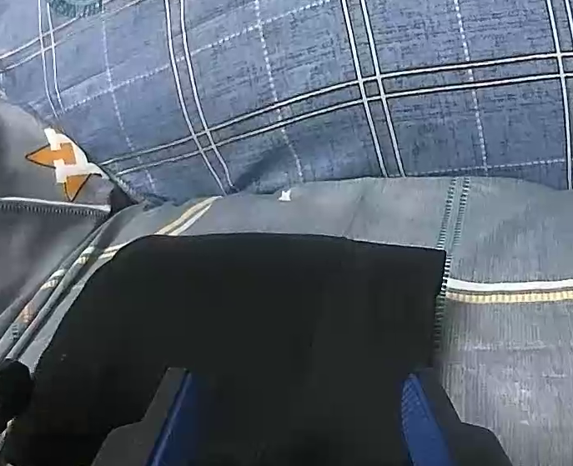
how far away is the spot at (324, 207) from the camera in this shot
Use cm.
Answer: approx. 40.3 centimetres
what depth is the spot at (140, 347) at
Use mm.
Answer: approx. 239 millimetres
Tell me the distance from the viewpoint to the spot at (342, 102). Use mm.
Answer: approx. 401 millimetres
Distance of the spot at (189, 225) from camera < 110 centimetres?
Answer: yes
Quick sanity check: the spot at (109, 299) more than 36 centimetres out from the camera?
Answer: no
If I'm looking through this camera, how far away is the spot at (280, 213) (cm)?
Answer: approx. 41.6 centimetres
